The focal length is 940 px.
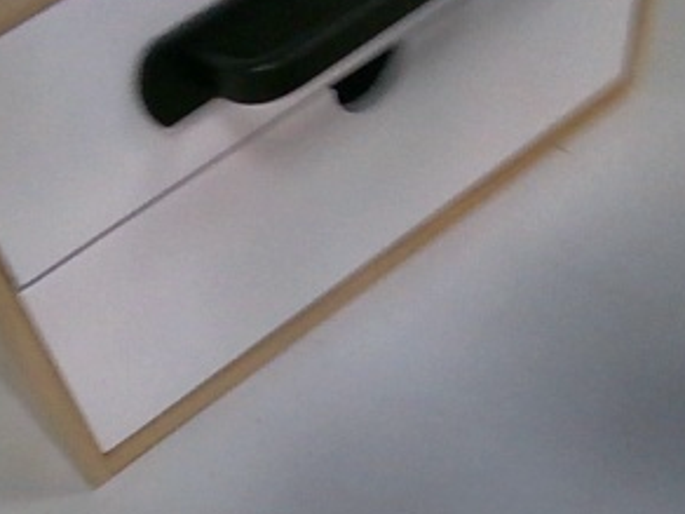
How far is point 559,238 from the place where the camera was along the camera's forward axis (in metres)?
0.456

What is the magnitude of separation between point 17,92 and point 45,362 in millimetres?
100

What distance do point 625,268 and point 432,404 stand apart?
11.1 cm

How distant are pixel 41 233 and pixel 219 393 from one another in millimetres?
136

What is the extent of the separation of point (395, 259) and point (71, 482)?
0.592 feet

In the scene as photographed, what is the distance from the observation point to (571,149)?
50.0 centimetres

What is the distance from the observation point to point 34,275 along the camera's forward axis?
0.296m

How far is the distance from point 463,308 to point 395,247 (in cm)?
4.4

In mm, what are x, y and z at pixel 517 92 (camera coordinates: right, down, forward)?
(77, -73, 459)

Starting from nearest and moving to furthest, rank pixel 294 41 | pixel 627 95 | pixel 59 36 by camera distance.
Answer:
pixel 59 36
pixel 294 41
pixel 627 95

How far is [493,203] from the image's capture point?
18.80 inches

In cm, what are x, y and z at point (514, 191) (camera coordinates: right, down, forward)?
(8.1, -3.0, 48.1)

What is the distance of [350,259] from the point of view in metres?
0.426

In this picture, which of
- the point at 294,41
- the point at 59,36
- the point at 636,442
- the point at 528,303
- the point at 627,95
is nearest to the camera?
the point at 59,36

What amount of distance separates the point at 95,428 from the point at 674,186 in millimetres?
292

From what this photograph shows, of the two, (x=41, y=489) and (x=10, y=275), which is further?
(x=41, y=489)

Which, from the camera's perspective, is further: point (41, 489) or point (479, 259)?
point (479, 259)

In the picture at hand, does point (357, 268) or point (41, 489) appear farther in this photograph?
point (357, 268)

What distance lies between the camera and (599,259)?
44.5cm

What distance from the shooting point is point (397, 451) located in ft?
1.243

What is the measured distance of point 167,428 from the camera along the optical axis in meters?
0.387

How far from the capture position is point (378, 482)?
0.370 m

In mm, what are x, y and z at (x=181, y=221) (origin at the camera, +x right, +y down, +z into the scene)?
(-57, -13, 336)
